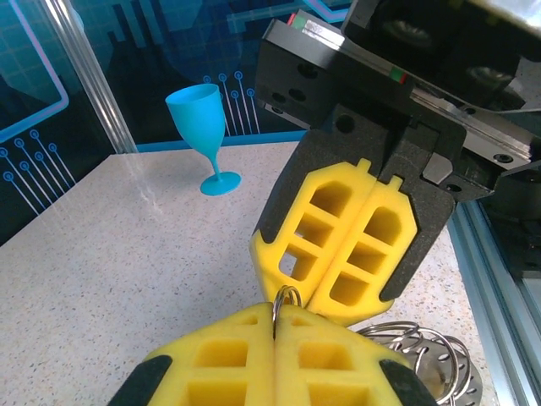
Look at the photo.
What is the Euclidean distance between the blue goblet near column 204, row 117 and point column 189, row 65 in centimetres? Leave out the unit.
28.7
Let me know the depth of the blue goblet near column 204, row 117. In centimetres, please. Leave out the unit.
48.4
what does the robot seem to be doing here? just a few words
handling a small metal ring with two grippers
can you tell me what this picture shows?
two robot grippers with yellow fingers meet around a small metal ring above a speckled tabletop, with a blue goblet behind them and more metal rings off to the side.
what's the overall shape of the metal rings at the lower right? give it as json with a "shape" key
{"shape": "circular"}
